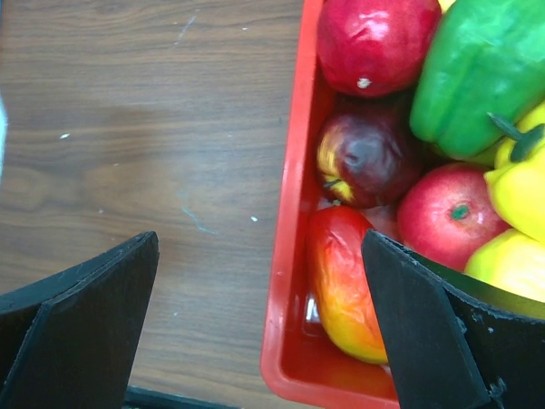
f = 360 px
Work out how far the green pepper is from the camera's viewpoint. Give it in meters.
Along the camera's viewing axis, the green pepper is 0.170 m out.

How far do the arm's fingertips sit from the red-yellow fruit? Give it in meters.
The red-yellow fruit sits 0.114 m from the gripper's fingertips.

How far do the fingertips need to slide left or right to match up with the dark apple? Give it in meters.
In the left-right direction, the dark apple is displaced from the claw by 0.068 m to the right.

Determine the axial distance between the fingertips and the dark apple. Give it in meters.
The axial distance from the jaws to the dark apple is 0.080 m.

